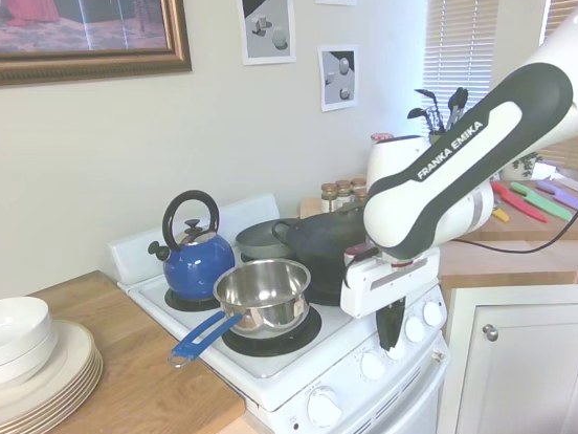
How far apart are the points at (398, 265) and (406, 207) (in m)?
0.189
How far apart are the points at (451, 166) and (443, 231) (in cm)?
9.2
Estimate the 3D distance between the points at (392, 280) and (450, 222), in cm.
18.0
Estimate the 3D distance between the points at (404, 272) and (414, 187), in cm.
24.0
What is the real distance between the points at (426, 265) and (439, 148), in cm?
30.6
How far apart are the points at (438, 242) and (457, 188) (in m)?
0.097
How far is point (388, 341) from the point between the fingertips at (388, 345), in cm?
2.2
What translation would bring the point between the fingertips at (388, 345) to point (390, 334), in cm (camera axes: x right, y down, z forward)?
-0.5, -2.4, -2.5
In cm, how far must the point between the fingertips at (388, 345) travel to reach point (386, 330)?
4.1
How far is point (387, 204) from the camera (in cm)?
46.4
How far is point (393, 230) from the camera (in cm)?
46.4
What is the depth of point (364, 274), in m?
0.588
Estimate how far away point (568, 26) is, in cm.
35.1
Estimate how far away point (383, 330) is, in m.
0.681
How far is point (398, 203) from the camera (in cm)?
45.5
